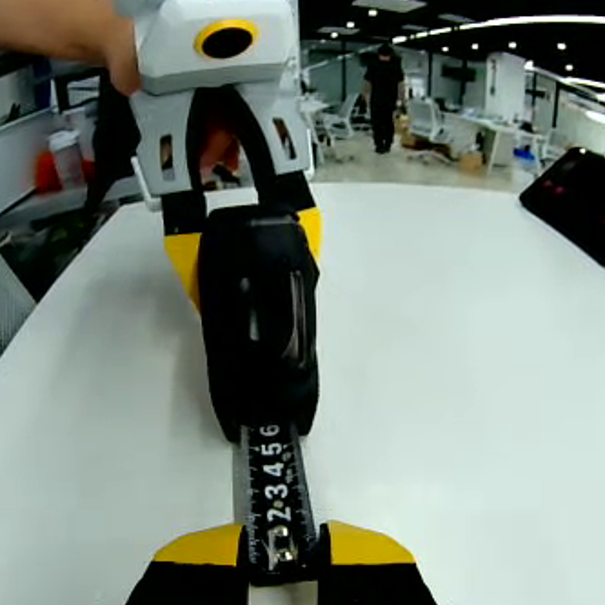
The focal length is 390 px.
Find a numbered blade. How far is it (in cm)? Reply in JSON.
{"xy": [275, 478], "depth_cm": 13.0}
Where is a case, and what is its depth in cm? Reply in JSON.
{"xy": [257, 317], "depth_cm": 14.0}
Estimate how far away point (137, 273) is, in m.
0.309
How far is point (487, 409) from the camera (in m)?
0.171
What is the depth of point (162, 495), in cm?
14.1
